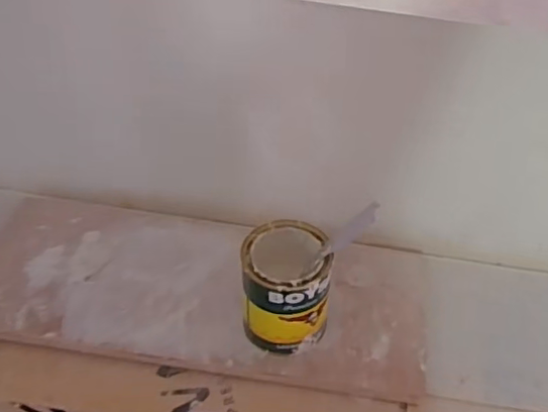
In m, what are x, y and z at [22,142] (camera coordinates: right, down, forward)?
(-0.397, -0.101, 0.995)

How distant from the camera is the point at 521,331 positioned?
2.564ft

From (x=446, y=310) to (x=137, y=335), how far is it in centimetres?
40.8

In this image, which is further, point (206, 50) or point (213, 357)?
point (206, 50)

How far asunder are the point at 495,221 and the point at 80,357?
23.31 inches

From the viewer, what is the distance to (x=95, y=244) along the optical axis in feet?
2.850

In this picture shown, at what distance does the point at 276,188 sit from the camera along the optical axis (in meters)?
0.932

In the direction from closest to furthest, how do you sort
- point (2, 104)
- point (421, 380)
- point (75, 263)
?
point (421, 380), point (75, 263), point (2, 104)

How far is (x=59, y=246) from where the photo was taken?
33.67 inches

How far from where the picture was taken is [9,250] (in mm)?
877

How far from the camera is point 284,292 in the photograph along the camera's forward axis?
0.644 m

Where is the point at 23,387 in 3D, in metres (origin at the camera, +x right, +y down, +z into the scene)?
(-0.296, 0.218, 0.742)

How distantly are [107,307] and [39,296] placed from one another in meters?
0.105

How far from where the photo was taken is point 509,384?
0.717 m

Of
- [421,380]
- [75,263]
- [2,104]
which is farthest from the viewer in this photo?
[2,104]

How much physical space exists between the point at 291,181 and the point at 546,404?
0.474 m

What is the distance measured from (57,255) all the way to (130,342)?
19.3cm

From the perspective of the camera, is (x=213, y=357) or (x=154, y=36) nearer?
(x=213, y=357)

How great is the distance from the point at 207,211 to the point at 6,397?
0.397 m

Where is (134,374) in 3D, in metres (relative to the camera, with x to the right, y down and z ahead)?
(-0.166, 0.205, 0.738)

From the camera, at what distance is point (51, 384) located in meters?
0.739

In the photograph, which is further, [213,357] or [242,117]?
[242,117]

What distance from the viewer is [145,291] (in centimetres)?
80.6
